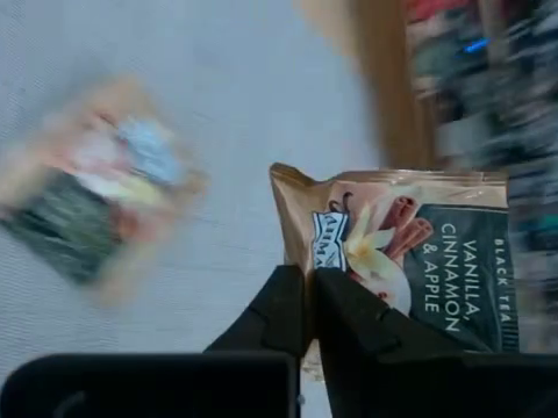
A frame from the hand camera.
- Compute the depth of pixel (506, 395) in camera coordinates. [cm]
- 3.6 centimeters
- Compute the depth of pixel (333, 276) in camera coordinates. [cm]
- 9.2 centimeters
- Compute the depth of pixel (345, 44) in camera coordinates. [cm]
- 32.2 centimeters
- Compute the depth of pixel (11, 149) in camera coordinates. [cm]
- 11.7 centimeters
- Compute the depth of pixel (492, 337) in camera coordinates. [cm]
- 10.5 centimeters
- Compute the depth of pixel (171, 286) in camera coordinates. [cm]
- 16.5 centimeters
